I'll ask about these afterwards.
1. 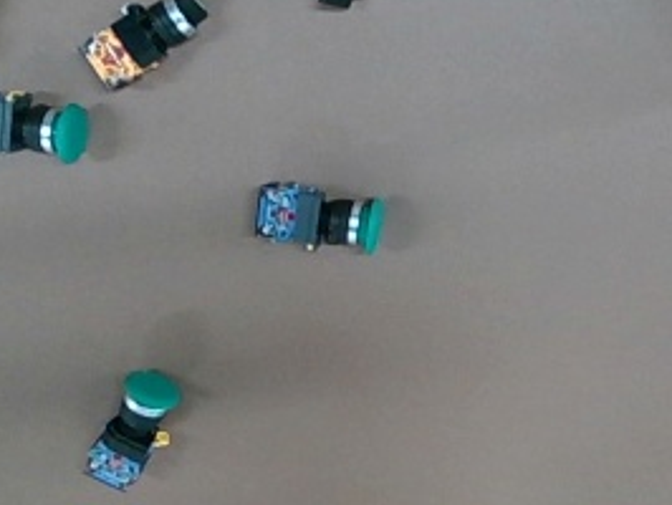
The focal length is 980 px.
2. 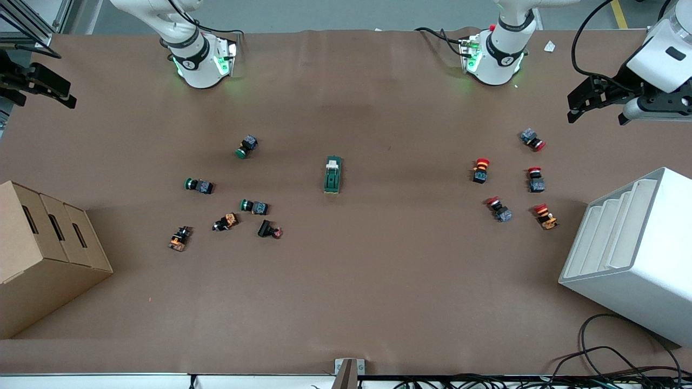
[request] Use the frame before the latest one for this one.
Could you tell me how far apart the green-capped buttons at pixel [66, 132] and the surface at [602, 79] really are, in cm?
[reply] 34.2
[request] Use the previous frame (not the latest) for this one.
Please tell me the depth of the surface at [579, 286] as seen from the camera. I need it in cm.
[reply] 65.2
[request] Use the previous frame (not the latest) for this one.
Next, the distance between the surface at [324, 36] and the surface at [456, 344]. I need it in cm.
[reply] 22.4
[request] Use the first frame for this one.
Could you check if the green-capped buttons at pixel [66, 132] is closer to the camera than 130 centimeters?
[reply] Yes
